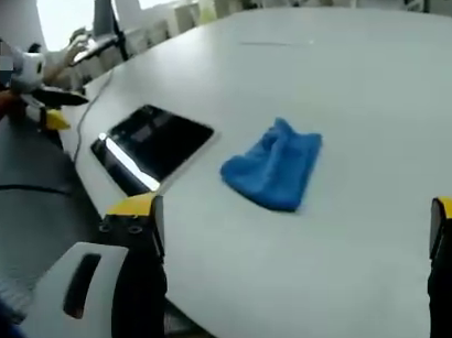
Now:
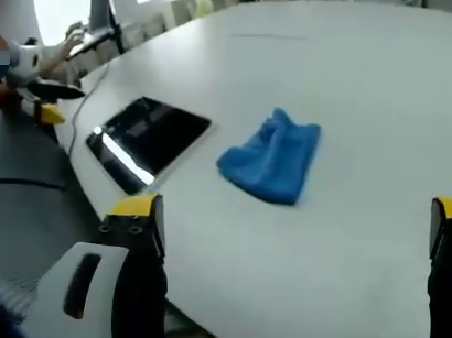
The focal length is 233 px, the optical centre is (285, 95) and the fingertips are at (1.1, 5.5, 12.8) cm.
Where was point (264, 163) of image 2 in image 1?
[265, 172]
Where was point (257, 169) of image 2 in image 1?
[259, 177]
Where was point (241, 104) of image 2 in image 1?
[244, 112]
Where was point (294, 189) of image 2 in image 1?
[295, 197]
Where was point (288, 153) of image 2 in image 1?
[289, 162]
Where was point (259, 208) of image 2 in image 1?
[261, 215]
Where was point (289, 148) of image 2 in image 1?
[290, 157]
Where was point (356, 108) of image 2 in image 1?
[357, 116]
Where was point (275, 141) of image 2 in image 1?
[276, 150]
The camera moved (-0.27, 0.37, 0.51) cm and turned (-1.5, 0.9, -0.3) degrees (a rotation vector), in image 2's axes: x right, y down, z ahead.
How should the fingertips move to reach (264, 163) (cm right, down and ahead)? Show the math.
Match in image 1: (265, 172)
Lens distortion: small
With the camera's turn undone = (265, 172) rotated by (1.5, -0.9, 0.3) degrees = (261, 165)
Disparity in x = 261 - 264 = -3 px, too small to triangulate
Depth ~ 22.9 cm
Right of the camera ~ -2.2 cm
Down from the camera ~ 7.0 cm
From the fingertips = (right, down, depth) - fingertips = (-2.2, 7.0, 22.9) - (1.1, 5.5, 12.8) = (-3.3, 1.5, 10.1) cm
Between the fingers? no
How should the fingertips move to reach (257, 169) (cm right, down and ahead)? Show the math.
Match in image 1: (259, 177)
Lens distortion: small
With the camera's turn undone = (259, 177) rotated by (1.5, -0.9, 0.3) degrees = (255, 170)
Disparity in x = 255 - 257 = -2 px, too small to triangulate
Depth ~ 22.6 cm
Right of the camera ~ -2.8 cm
Down from the camera ~ 7.5 cm
From the fingertips = (right, down, depth) - fingertips = (-2.8, 7.5, 22.6) - (1.1, 5.5, 12.8) = (-3.9, 2.0, 9.8) cm
Between the fingers? no
